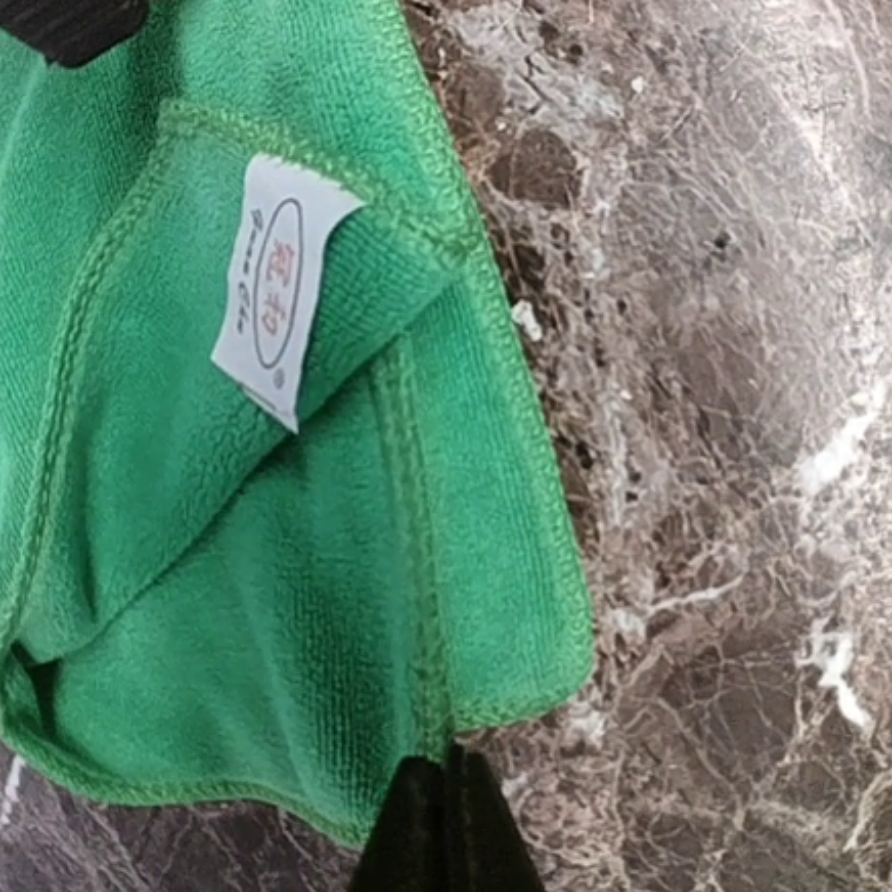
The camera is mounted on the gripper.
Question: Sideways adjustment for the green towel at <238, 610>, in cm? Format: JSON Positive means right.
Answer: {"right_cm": -4.1}

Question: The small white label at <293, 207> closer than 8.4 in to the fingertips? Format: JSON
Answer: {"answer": true}

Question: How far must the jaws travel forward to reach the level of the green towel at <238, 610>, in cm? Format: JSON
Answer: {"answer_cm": 4.4}

